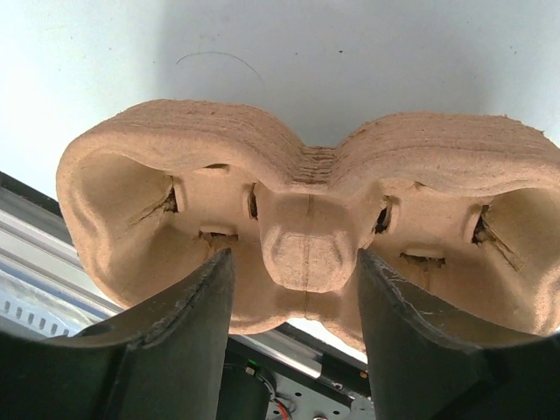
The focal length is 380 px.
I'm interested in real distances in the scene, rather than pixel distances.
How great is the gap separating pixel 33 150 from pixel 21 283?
0.137 m

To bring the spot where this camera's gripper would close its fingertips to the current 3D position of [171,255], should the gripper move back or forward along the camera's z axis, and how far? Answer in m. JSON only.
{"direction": "forward", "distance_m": 0.032}

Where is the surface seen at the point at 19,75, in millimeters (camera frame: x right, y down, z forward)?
(-150, -77, 222)

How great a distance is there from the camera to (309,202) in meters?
0.135

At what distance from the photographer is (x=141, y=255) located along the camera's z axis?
175 mm

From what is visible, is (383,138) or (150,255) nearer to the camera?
(383,138)

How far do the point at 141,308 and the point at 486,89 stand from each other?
18.0 centimetres

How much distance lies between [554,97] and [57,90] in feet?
0.876

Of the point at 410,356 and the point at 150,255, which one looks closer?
the point at 410,356

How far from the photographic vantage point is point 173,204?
0.592 ft

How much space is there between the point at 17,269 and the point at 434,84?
341 millimetres

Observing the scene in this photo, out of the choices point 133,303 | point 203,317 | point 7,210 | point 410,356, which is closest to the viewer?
point 410,356

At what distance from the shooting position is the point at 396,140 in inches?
5.07

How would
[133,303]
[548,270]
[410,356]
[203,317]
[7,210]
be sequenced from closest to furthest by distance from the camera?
[410,356], [203,317], [548,270], [133,303], [7,210]

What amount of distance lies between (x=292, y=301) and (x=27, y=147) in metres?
0.204

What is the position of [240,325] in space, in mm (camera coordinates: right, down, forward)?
(-18, 52, 170)

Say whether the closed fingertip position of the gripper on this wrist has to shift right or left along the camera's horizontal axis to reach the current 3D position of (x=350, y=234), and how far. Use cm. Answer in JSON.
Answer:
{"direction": "right", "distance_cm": 2.0}

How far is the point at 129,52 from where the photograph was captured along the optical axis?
203 mm

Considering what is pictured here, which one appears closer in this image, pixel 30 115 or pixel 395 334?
pixel 395 334

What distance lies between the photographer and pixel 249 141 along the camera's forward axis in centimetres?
13.4

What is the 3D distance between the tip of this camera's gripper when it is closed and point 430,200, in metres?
0.060

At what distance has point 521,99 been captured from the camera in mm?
178

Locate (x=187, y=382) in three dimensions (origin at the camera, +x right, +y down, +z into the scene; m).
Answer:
(-0.020, 0.038, 0.083)

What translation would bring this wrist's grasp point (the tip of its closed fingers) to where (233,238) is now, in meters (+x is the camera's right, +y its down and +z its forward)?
(-0.028, -0.005, 0.032)

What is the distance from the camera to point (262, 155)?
0.132 metres

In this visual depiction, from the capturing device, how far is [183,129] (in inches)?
5.09

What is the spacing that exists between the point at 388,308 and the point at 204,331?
0.153 ft
